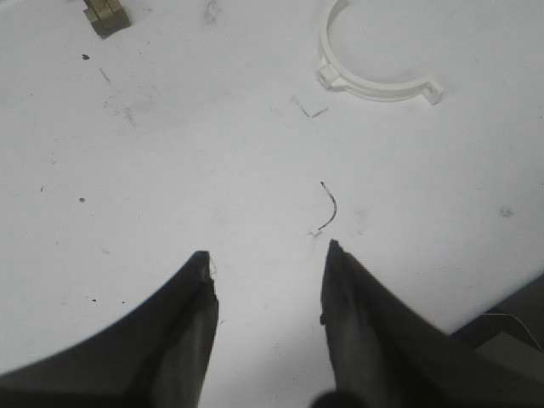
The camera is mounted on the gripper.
> What's the distance from my viewpoint to the point at (23, 357)? In mm, please. Digits only.
314
> Give me the depth of the point at (387, 192). In mm, please. Digits only.
348
> From the camera, how far is the point at (74, 33)? In mm, please. Digits only.
413
> Is the point at (119, 41) less than 300 millimetres away from where the picture was taken?
No
> How far away from the viewer does the point at (273, 324) sit? In mm, please. Digits only.
316
> Can you tell how far the point at (201, 155) is from the camera? In mm, please. Digits only.
366
> camera to the point at (62, 311) distance pls
In mm, please. Digits only.
325
